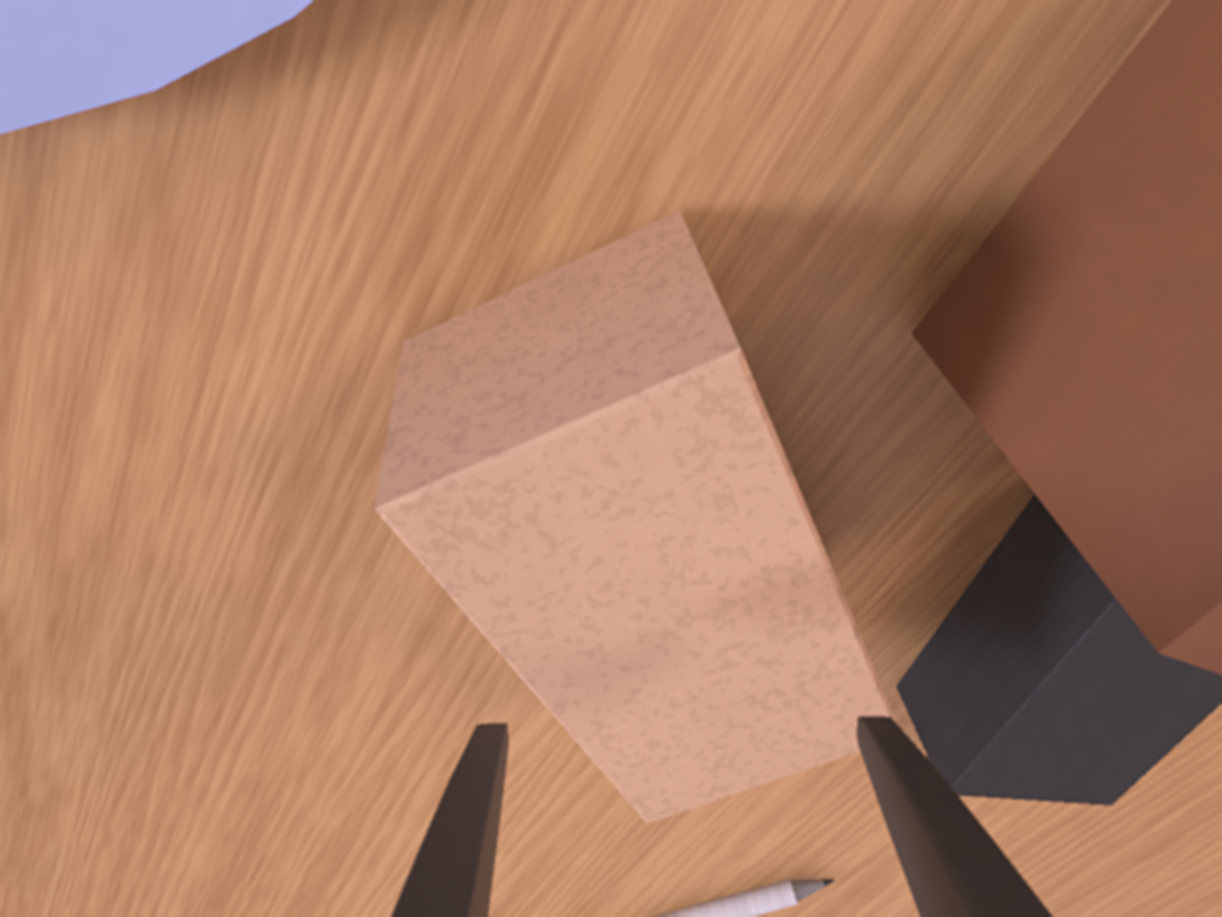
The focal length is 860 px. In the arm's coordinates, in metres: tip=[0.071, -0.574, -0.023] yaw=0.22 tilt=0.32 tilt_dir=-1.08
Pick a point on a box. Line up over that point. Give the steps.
Box: pixel (628, 525)
Going straight down, the gripper lands at: (658, 605)
Error right in the image ≈ -0.005 m
Error up in the image ≈ 0.018 m
Image right, in the arm's axes = (cos(yaw), sin(yaw)) = (cos(0.22), sin(0.22)) = (0.976, 0.218)
Image up, in the arm's axes = (-sin(yaw), cos(yaw)) = (-0.218, 0.976)
Move = error right × image right + error up × image up = -0.005 × (0.976, 0.218) + 0.018 × (-0.218, 0.976) = (-0.009, 0.016) m
Goal = tip + move = (0.071, -0.574) + (-0.009, 0.016) = (0.062, -0.558) m
Length of the move = √((-0.009)² + 0.016²) = 0.018 m
Lined up before moving (within 0.02 m)? 0.018 < 0.02, so yes
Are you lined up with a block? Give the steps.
Block: pixel (1048, 680)
Going straight down, the gripper lands at: (658, 605)
Error right in the image ≈ 0.088 m
Error up in the image ≈ -0.048 m
Image right, in the arm's axes = (cos(yaw), sin(yaw)) = (cos(0.22), sin(0.22)) = (0.976, 0.218)
Image up, in the arm's axes = (-sin(yaw), cos(yaw)) = (-0.218, 0.976)
Move = error right × image right + error up × image up = 0.088 × (0.976, 0.218) + (-0.048) × (-0.218, 0.976) = (0.096, -0.028) m
Goal = tip + move = (0.071, -0.574) + (0.096, -0.028) = (0.167, -0.602) m
Length of the move = √(0.096² + (-0.028)²) = 0.100 m
Lined up (within 0.02 m)? 0.100 ≥ 0.02, so no
